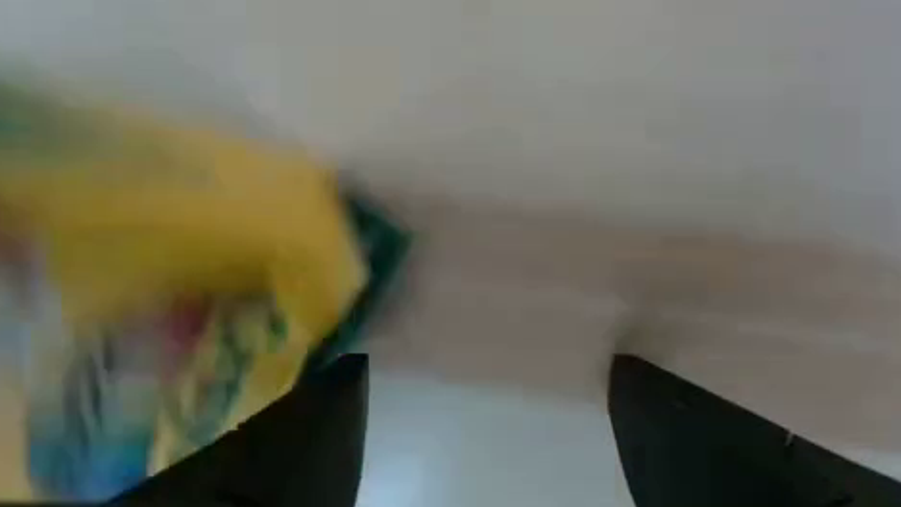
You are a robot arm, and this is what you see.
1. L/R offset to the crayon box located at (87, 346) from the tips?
8.0 centimeters left to line up with the crayon box located at (87, 346).
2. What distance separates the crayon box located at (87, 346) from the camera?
Roughly 12.5 centimeters.
